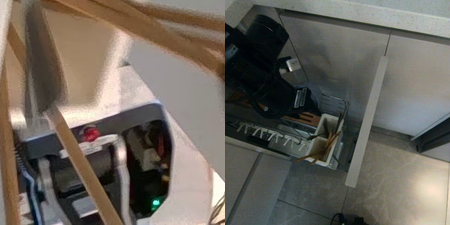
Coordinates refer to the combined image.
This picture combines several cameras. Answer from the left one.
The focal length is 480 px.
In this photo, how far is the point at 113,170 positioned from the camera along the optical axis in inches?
35.21

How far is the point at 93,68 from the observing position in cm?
27.9

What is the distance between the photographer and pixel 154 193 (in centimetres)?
95.0

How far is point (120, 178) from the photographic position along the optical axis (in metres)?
0.906

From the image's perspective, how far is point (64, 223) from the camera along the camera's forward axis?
87.3 cm

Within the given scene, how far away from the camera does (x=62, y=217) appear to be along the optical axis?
0.864m
